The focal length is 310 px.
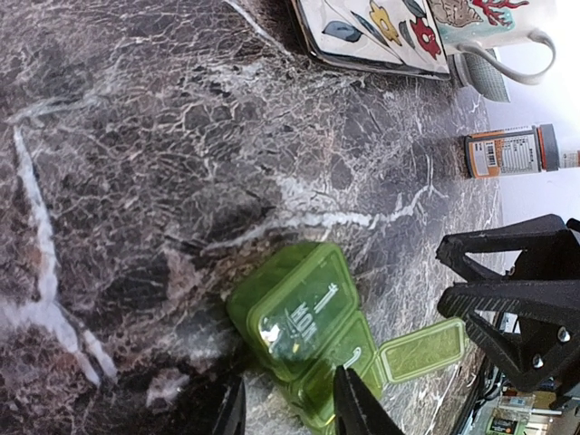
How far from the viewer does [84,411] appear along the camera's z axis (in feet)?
0.20

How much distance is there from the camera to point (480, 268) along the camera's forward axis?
15.7 centimetres

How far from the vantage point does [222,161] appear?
0.320 ft

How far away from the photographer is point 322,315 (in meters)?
0.09

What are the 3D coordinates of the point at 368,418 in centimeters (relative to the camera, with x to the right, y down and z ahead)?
(2.0, 4.7, 6.1)

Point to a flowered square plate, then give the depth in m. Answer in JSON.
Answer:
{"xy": [381, 36], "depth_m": 0.152}

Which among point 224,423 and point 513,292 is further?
point 513,292

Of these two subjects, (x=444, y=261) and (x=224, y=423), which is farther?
(x=444, y=261)

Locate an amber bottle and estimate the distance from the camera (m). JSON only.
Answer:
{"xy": [507, 152], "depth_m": 0.262}

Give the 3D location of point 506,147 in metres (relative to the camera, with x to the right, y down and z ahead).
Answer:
(0.235, -0.075, 0.263)

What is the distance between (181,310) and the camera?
86mm

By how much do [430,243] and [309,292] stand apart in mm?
159

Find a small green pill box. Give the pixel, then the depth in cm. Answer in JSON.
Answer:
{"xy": [304, 313], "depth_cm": 8.7}

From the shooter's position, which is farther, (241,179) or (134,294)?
(241,179)

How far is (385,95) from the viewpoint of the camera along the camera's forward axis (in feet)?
0.58

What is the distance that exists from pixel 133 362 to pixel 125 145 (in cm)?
6.1

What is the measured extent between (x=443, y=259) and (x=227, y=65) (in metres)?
0.15

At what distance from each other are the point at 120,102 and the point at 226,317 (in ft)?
0.24

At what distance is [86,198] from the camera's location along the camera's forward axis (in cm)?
6.9

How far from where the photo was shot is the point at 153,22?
80mm
